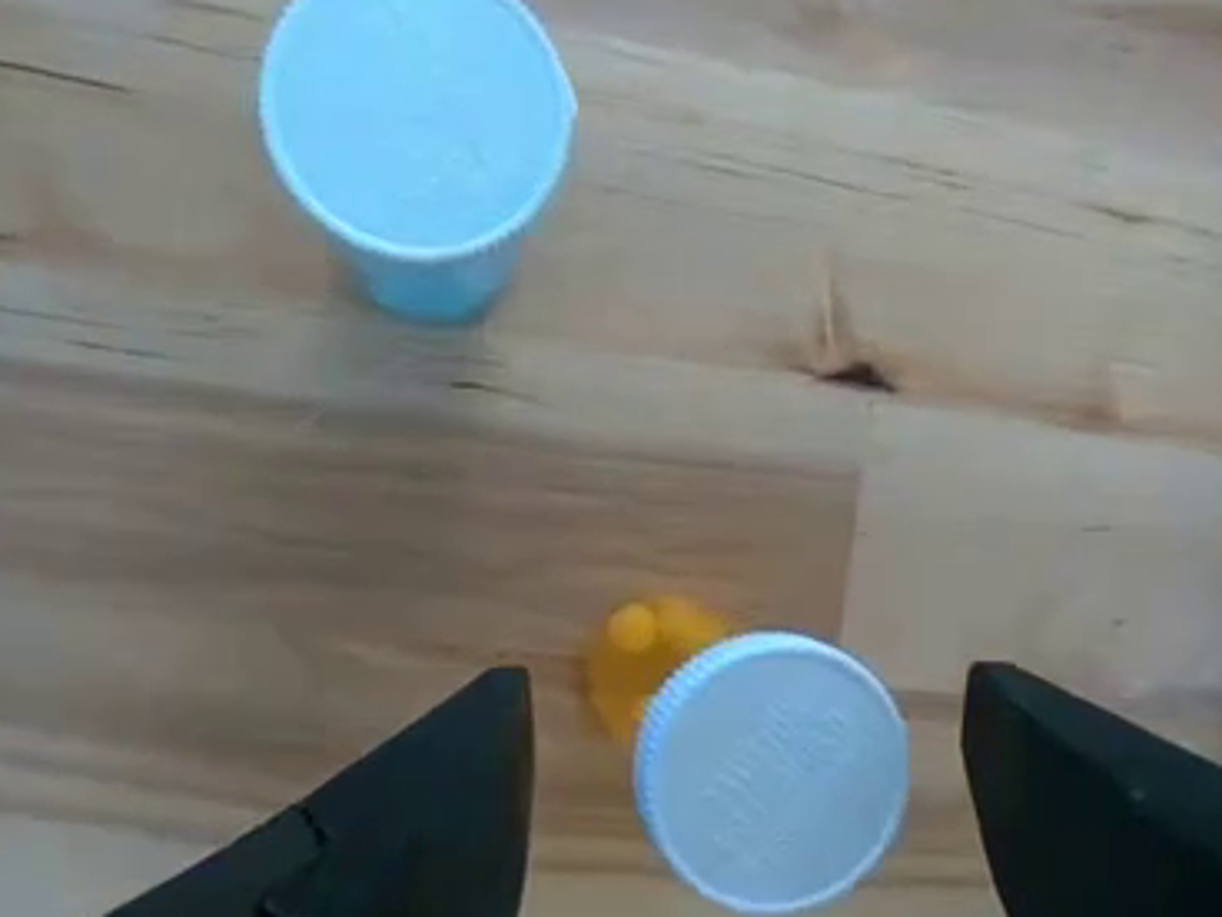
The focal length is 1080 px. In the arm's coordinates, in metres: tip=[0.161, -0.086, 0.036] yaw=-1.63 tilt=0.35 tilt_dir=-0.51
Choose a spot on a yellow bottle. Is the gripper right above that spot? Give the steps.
Yellow bottle: pixel (655, 636)
Going straight down, the gripper lands at: (770, 703)
Gap right in the image ≈ -0.005 m
Gap up in the image ≈ 0.000 m
Image right, in the arm's axes = (cos(yaw), sin(yaw)) = (cos(-1.63), sin(-1.63)) = (-0.059, -0.998)
Image up, in the arm's axes = (-sin(yaw), cos(yaw)) = (0.998, -0.059)
Move = gap right * image right + gap up * image up = -0.005 * (-0.059, -0.998) + 0.000 * (0.998, -0.059) = (0.000, 0.005) m
Goal = tip + move = (0.161, -0.086) + (0.000, 0.005) = (0.161, -0.081) m
Distance to move = sqrt(0.000^2 + 0.005^2) = 0.005 m
Lined up (within 0.02 m)? 0.005 < 0.02, so yes
